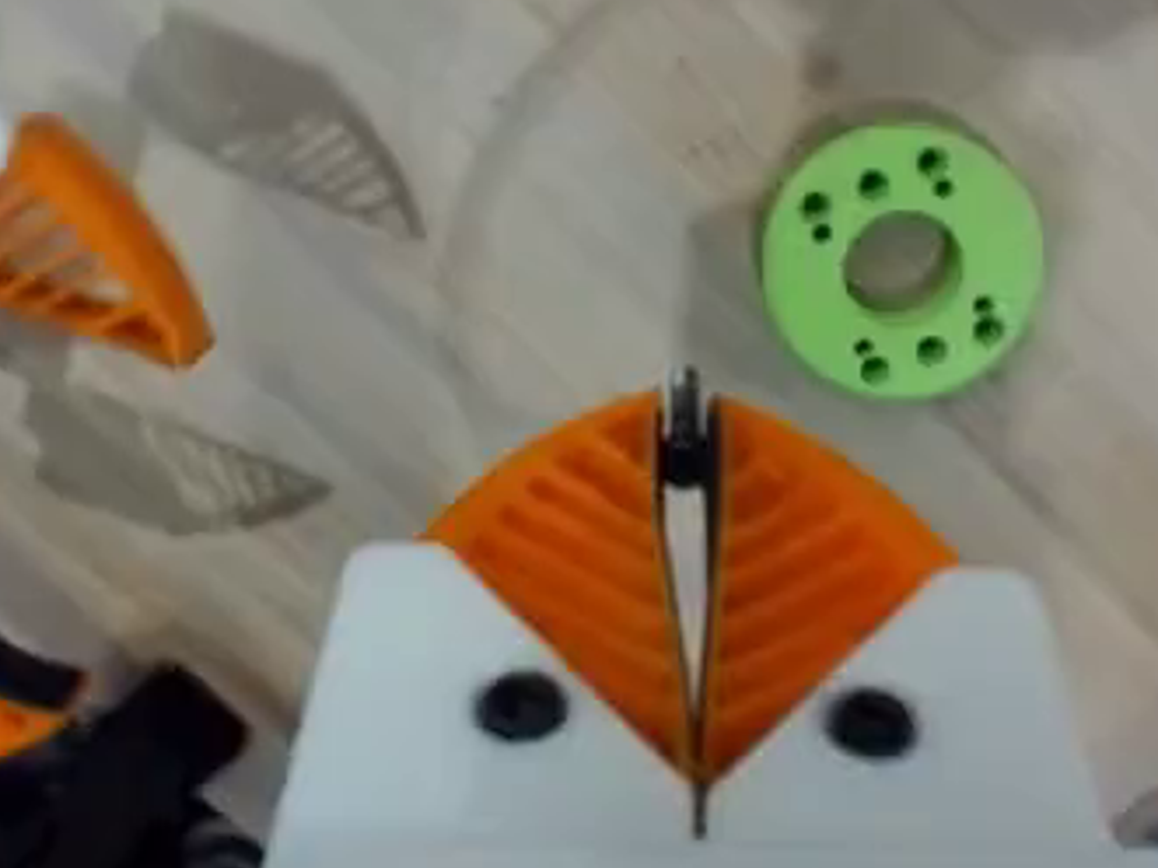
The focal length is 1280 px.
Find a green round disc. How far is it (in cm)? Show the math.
Position in the image: (900, 257)
Edges: (760, 260), (1040, 260)
Apparent size = 1040 - 760 = 280 px
Real size ≈ 8.8 cm
Depth = focal length * real size / apparent size = 1280 * 8.8 / 280 = 40.2 cm
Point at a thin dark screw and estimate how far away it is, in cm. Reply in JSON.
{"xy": [680, 435], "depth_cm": 19.0}
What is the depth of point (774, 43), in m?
0.41
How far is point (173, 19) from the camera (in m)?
0.41
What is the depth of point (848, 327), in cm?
41.0
